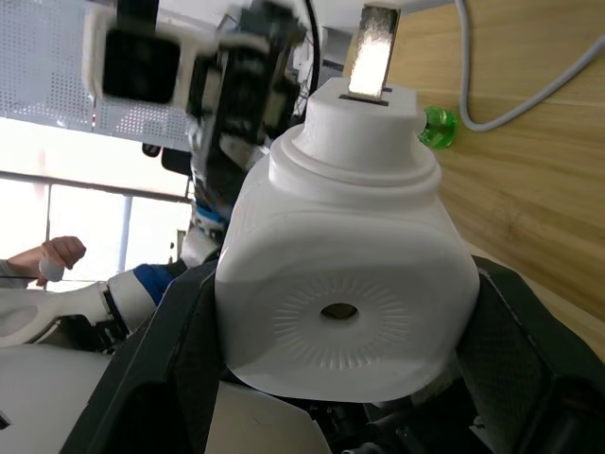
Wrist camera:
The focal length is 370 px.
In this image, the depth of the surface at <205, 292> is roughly 7.7 centimeters.
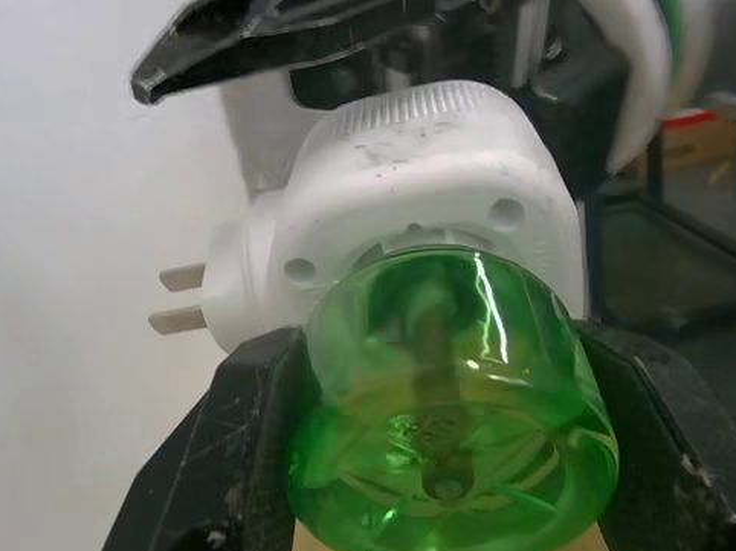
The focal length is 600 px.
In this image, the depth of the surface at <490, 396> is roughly 7.0 centimeters.
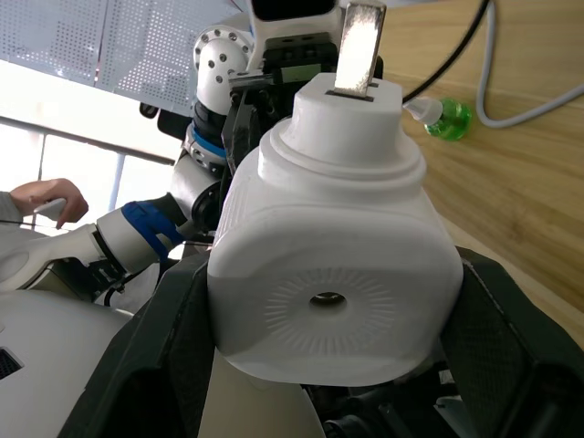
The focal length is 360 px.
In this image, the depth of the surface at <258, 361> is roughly 9.5 centimeters.
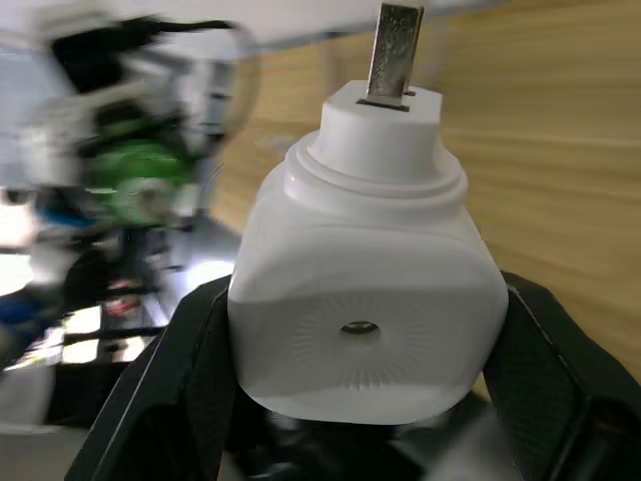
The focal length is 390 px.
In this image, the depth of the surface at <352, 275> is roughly 6.9 centimeters.
